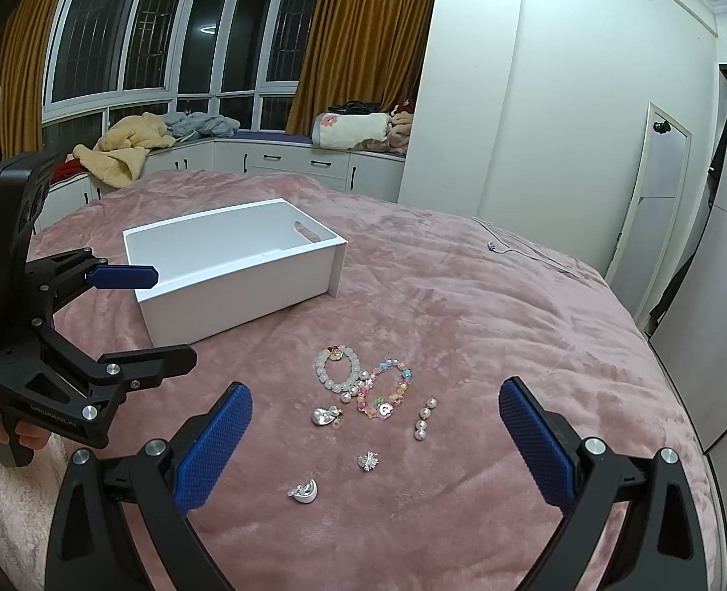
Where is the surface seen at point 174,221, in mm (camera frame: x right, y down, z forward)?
(-286, -110, 389)

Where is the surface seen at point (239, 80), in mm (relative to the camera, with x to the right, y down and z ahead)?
(-1185, -1994, 2172)

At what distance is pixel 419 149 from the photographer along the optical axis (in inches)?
50.07

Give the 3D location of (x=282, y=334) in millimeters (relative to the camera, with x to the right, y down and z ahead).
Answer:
(-108, 51, 396)

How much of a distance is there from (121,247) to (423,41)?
2.175 m

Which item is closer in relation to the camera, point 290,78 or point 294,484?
point 294,484

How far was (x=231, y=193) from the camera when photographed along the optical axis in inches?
26.92

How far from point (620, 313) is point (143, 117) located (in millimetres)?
2381

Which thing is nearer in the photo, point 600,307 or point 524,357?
point 524,357

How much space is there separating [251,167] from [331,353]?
6.293 ft

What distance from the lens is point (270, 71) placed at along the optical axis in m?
2.053

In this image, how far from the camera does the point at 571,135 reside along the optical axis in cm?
104.8

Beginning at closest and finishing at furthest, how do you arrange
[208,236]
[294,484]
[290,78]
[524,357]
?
1. [294,484]
2. [524,357]
3. [208,236]
4. [290,78]

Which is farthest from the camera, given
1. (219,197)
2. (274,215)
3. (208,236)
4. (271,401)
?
(219,197)

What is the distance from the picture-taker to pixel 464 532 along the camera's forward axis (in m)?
0.208

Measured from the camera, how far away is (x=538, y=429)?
7.8 cm

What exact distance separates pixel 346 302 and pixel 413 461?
0.865ft

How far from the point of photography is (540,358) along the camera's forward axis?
40.5 centimetres

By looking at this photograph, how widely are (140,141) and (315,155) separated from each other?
1103 mm

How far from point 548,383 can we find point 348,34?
7.982 feet

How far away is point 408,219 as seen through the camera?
32.08 inches

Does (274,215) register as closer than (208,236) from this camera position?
No

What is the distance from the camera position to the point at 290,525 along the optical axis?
0.209 metres
